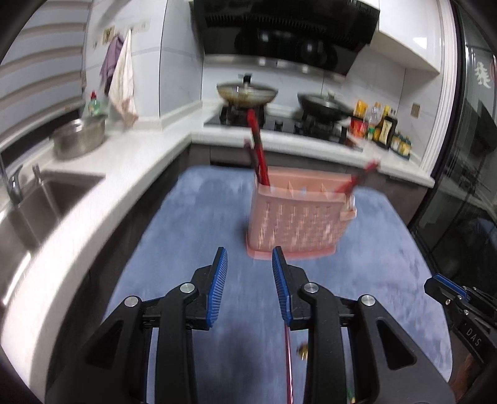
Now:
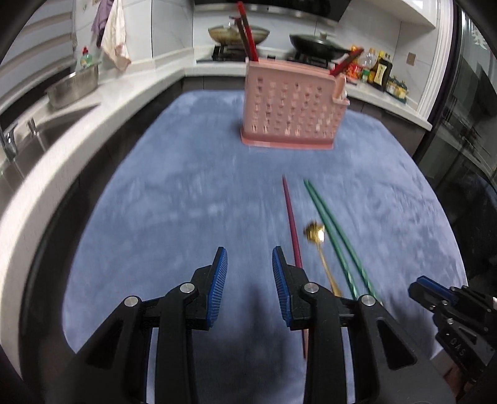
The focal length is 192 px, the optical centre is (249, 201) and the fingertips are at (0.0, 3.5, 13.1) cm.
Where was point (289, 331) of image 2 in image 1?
out of view
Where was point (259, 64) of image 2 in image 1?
[268, 191]
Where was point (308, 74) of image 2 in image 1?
[316, 200]
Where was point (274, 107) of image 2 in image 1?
[281, 224]
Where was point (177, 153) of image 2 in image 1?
[184, 262]
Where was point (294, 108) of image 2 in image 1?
[300, 225]
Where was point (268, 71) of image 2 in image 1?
[277, 198]
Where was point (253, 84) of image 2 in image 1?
[262, 206]
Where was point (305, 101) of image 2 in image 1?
[312, 220]
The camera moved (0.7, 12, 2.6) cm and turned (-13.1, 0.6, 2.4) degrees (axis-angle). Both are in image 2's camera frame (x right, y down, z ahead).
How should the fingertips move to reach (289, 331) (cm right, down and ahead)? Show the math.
Same point in image 1: out of view, so can't triangulate
Depth by eye ≈ 15.1 cm
Right of the camera ≈ 3.9 cm
Down from the camera ≈ 12.6 cm
From the fingertips = (right, down, depth) - fingertips = (3.9, 12.6, 15.1) - (0.0, 3.5, 13.1) = (3.9, 9.1, 2.0) cm
Would closing now pinch that exact spot? no
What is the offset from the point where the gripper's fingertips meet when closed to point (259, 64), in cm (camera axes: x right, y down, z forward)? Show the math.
Same point in image 1: (268, 191)
Lens distortion: too large to triangulate
Depth by eye ≈ 21.9 cm
Right of the camera ≈ 1.5 cm
Down from the camera ≈ -19.4 cm
From the fingertips = (right, down, depth) - fingertips = (1.5, -19.4, 21.9) - (0.0, 3.5, 13.1) = (1.5, -22.9, 8.8) cm
Would closing now pinch that exact spot? no
